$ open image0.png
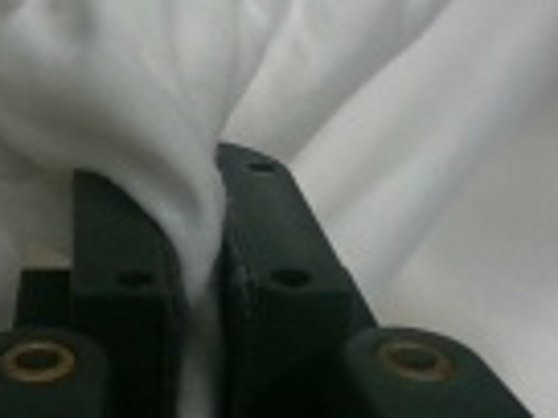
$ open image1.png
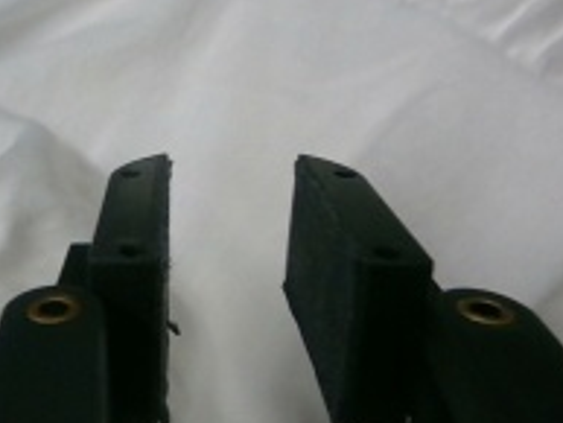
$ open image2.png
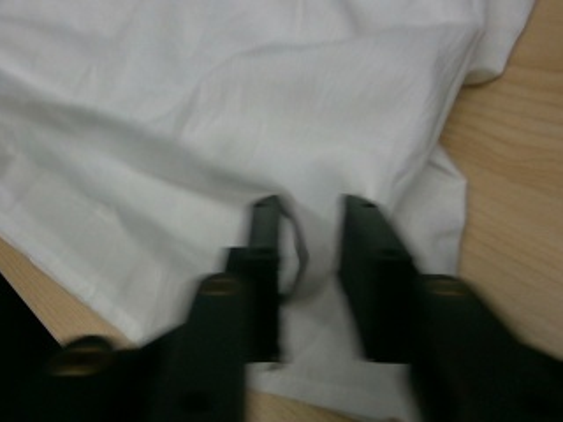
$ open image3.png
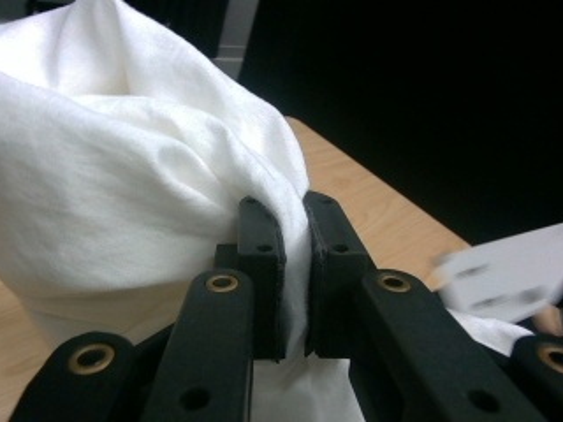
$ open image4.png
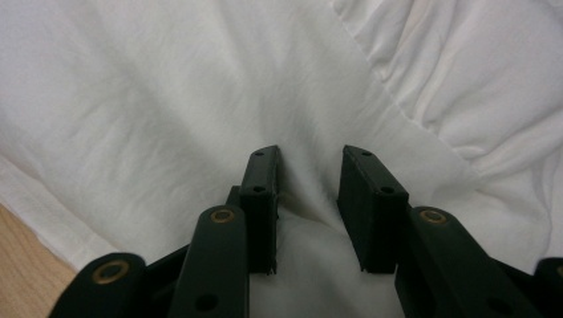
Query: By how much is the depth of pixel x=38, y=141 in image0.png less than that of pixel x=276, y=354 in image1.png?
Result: 3.8 inches
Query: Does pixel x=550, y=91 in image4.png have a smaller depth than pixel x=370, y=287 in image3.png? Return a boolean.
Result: false
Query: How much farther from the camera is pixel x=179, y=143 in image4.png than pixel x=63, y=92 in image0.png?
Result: 1.5 inches
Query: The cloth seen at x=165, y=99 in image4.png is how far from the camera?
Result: about 5.4 inches
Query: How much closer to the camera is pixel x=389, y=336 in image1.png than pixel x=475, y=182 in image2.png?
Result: 3.5 inches
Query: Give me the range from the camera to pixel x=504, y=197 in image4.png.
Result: about 5.0 inches
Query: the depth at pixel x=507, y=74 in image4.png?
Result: about 5.4 inches
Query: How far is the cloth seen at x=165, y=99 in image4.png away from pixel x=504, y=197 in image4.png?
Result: about 6.3 inches
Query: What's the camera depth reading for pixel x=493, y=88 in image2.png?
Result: about 7.6 inches
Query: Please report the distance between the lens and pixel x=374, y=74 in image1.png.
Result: about 9.8 inches
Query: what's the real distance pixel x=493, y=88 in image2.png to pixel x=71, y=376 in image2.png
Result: about 8.3 inches
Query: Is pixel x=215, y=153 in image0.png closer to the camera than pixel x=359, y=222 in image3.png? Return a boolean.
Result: true
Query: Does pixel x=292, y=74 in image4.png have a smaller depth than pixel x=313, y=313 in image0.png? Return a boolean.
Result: false
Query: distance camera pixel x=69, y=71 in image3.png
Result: about 4.5 inches
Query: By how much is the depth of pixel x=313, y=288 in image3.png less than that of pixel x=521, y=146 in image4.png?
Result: 1.6 inches
